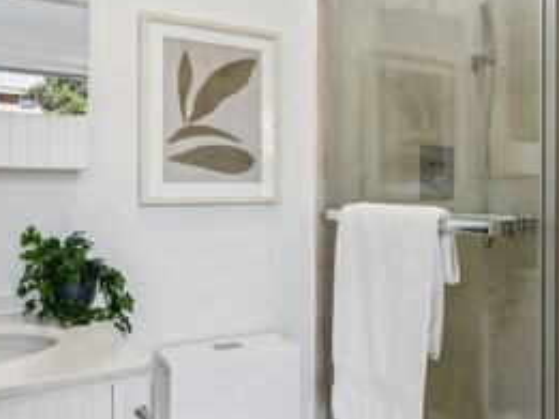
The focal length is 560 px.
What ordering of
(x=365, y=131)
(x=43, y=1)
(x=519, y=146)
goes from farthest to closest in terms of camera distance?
(x=365, y=131) → (x=43, y=1) → (x=519, y=146)

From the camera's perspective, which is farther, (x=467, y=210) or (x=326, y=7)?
(x=326, y=7)

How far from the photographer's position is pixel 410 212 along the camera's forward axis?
4.31ft

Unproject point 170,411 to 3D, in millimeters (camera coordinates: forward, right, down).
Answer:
(1350, -251, 476)

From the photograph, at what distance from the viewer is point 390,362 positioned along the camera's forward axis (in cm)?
134

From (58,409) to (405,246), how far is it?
78 cm

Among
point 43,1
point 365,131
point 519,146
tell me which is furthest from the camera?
point 365,131

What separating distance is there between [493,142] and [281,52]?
731mm

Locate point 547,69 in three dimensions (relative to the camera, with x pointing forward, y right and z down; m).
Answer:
(1.03, 0.51, -0.26)

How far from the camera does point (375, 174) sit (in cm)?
156

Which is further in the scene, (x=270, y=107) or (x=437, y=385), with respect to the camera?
(x=270, y=107)

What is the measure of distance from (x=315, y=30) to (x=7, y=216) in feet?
3.30

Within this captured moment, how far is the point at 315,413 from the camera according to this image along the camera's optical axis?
5.72ft

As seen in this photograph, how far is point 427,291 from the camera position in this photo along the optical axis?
1243 mm

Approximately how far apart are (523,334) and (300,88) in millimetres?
963

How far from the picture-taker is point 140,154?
4.88ft

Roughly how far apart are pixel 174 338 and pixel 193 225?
0.31 m

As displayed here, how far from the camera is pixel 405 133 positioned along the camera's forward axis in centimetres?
148

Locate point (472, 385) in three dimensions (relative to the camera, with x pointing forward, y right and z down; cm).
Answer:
(127, 45, 41)

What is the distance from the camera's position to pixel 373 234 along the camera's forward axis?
1.41 metres

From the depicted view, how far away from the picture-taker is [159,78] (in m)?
1.50

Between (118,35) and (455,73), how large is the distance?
0.84 m
